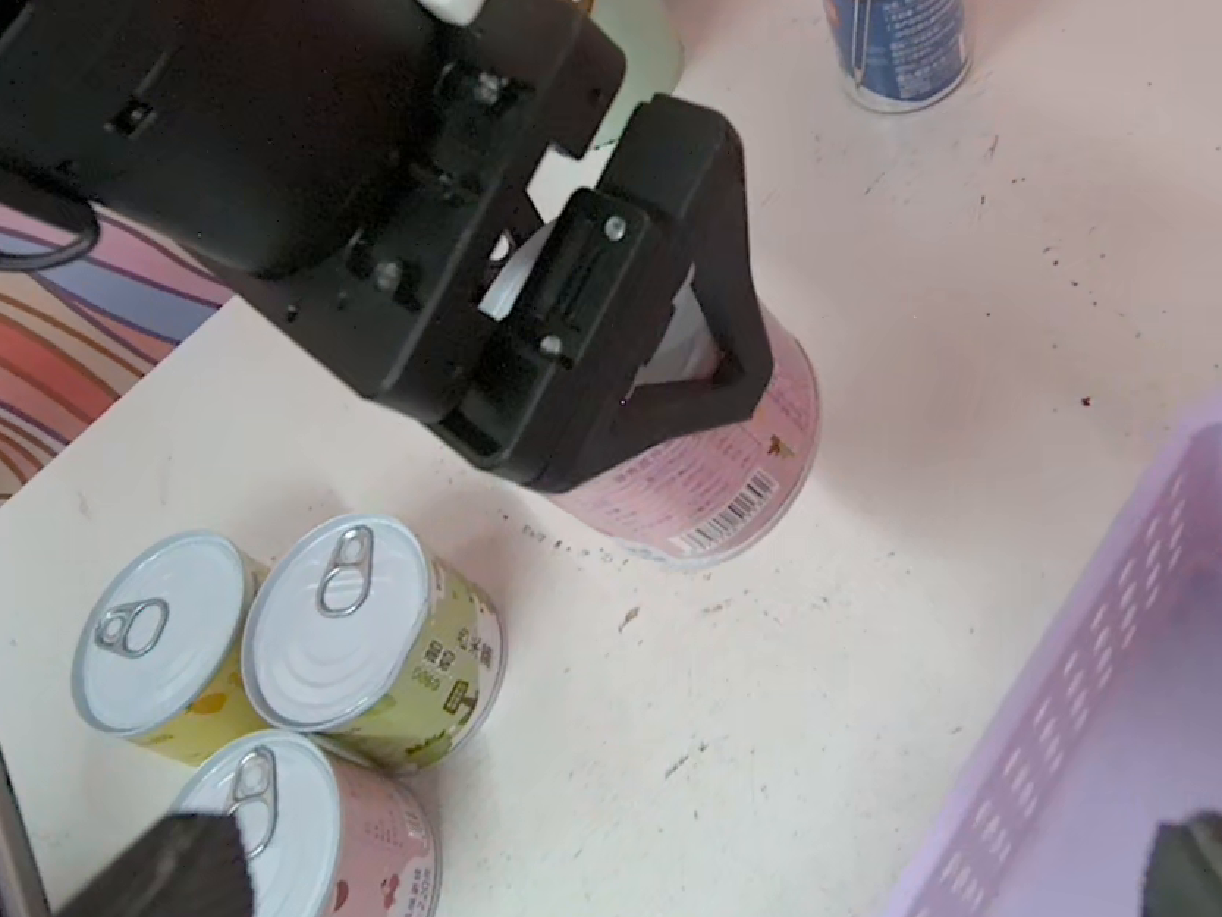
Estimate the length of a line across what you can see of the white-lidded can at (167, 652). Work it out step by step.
Physical span ≈ 7.9 cm
Edge pixels: (167, 756), (169, 537)
Span in pixels = √((169 - 167)² + (756 - 537)²) = 219 px
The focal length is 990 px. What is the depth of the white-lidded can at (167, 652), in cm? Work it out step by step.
Depth = focal length · physical span / span in pixels = 990 · 7.9 / 219 = 35.7 cm
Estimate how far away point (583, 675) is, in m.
0.383
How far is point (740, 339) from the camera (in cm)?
21.9
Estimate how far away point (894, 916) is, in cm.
23.6
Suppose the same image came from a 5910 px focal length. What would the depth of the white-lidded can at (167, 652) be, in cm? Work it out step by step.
Depth = focal length · physical span / span in pixels = 5910 · 7.9 / 219 = 213.2 cm
